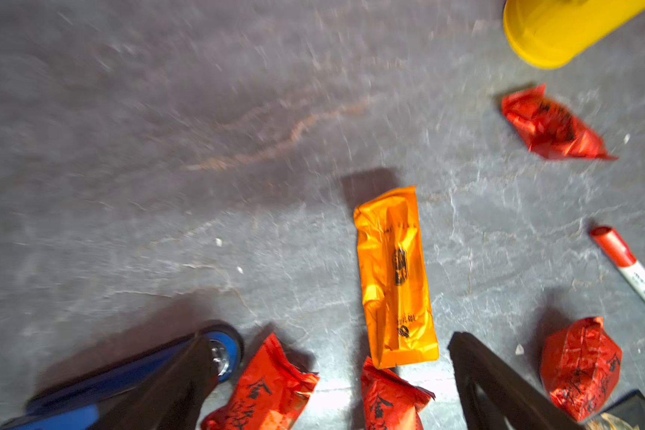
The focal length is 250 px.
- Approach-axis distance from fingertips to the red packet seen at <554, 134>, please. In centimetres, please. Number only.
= 16.2
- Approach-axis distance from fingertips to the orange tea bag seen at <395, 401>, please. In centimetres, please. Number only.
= 3.9
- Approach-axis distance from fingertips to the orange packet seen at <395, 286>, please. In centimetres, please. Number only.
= 9.0
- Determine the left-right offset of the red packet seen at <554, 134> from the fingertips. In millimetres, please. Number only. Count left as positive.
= -197
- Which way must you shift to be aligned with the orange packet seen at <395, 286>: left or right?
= right
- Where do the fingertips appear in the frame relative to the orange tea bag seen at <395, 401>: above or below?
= above
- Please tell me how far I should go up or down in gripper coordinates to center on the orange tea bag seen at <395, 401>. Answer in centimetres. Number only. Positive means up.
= -11.1
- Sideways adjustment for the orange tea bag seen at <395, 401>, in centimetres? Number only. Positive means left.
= -4.6
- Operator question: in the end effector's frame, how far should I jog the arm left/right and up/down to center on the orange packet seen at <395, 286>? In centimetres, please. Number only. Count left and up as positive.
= [-5.1, -5.8]
